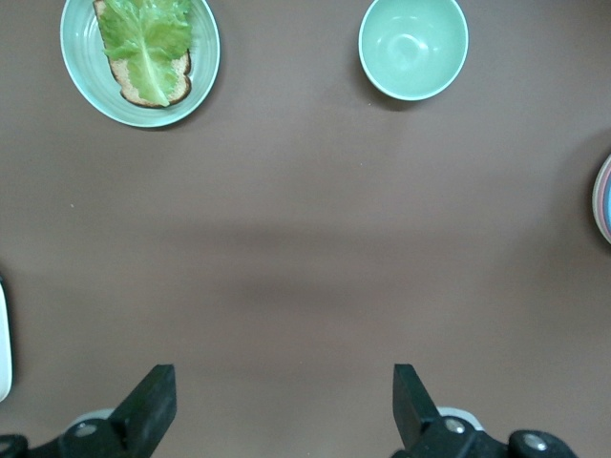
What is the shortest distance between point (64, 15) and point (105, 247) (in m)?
0.306

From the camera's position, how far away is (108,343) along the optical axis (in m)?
0.570

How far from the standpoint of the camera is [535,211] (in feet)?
1.784

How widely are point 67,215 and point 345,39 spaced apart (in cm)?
46.3

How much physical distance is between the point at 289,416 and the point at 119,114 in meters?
0.521

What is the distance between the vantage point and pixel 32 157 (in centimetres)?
51.4

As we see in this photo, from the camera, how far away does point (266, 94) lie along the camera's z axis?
505 millimetres

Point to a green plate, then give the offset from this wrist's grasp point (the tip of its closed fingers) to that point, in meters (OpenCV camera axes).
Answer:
(73, 49), offset (-0.293, -0.300, 0.308)

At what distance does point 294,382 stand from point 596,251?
507 mm

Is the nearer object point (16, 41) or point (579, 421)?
point (16, 41)

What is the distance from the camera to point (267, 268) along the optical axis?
0.551 metres

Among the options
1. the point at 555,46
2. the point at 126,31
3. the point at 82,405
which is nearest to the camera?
the point at 126,31

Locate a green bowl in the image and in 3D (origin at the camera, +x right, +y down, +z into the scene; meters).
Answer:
(412, 47), at (0.137, -0.244, 0.482)

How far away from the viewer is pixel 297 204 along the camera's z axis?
53.4 cm

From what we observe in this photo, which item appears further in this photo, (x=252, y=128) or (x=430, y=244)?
(x=430, y=244)

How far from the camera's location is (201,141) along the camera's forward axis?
51.5 cm

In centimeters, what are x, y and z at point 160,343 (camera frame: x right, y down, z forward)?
(-22.9, 17.1, 57.1)

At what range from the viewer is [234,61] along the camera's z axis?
1.626ft

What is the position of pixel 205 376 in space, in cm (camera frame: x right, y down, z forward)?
(-16.3, 22.7, 58.4)
